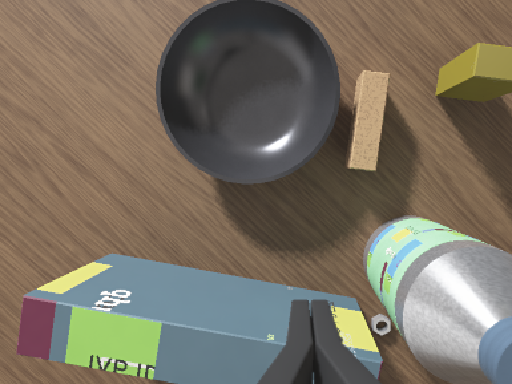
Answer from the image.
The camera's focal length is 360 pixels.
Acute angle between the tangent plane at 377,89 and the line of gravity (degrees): 90
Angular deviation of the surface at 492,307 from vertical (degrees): 36
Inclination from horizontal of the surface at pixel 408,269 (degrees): 90
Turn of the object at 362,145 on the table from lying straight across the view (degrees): 83
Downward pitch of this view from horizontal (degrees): 82
